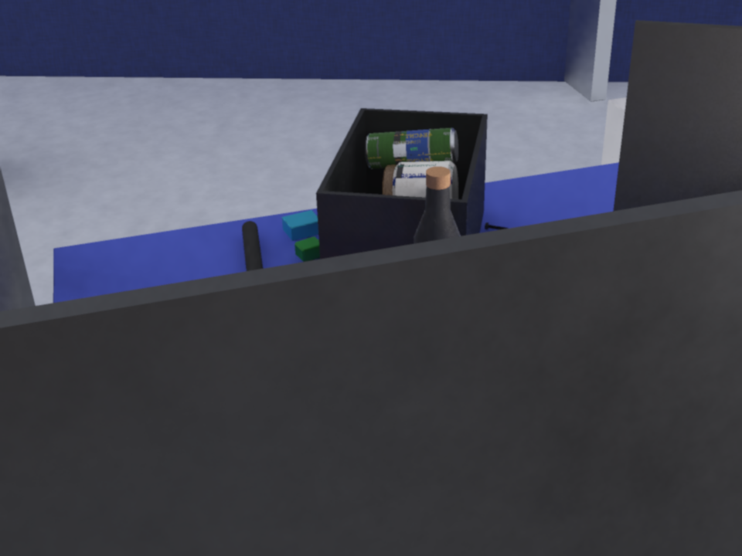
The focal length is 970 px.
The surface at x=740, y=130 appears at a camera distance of one hundred eight centimetres.
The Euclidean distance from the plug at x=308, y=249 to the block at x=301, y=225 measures seven centimetres.
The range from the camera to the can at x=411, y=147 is one hundred forty-two centimetres.
